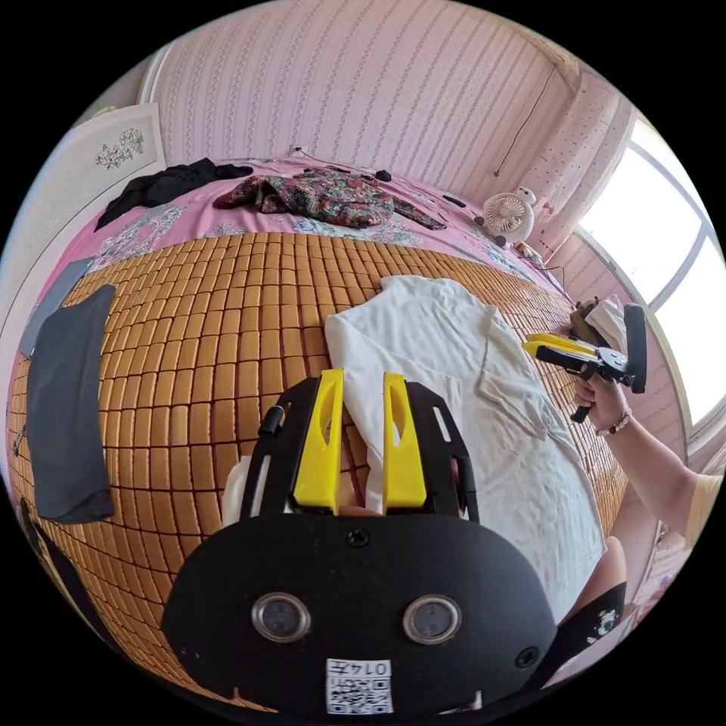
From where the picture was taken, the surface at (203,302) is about 8.0in away.
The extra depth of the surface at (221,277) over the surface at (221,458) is 3.6in.
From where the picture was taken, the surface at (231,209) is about 12.9in away.
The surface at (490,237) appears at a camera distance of 28.4in.
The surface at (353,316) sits 9.6in from the camera.
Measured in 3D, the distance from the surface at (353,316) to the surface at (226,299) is 6.2in.
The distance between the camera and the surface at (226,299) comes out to 8.5in.
